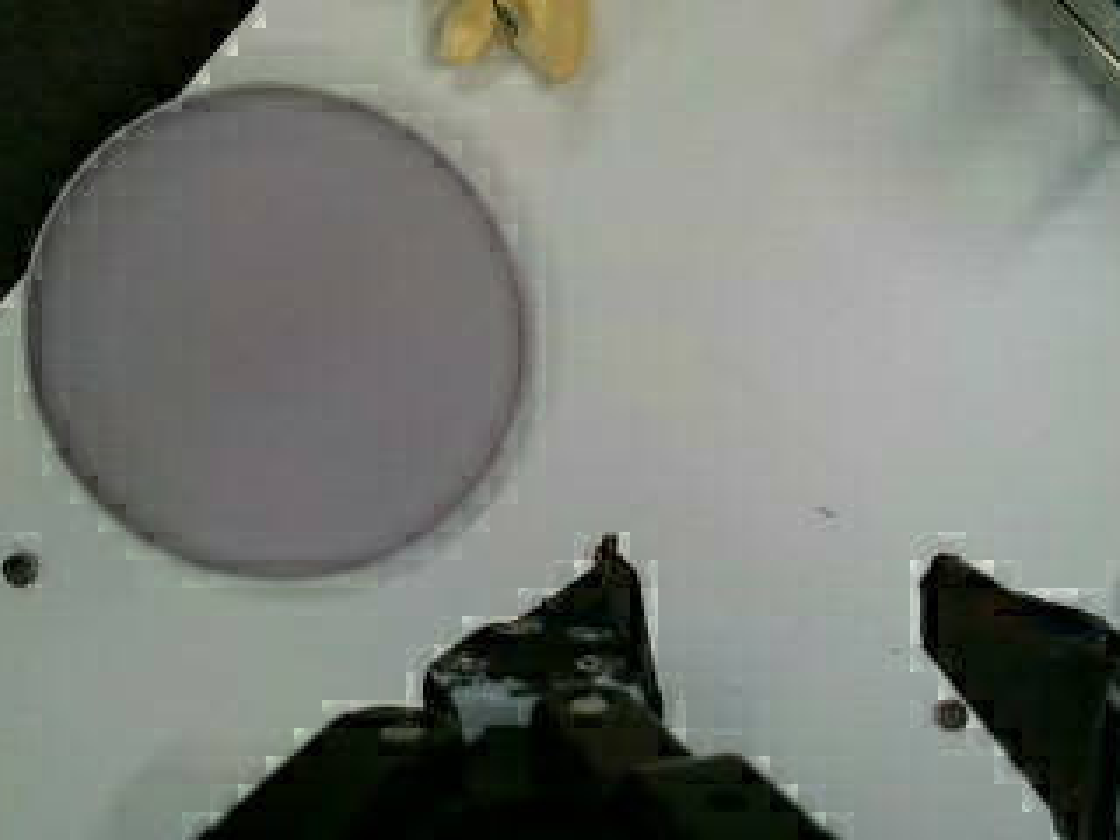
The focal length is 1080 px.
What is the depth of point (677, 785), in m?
0.09
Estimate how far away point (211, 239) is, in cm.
51.0
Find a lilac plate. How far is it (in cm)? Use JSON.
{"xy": [271, 330], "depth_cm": 51.4}
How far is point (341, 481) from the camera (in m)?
0.52
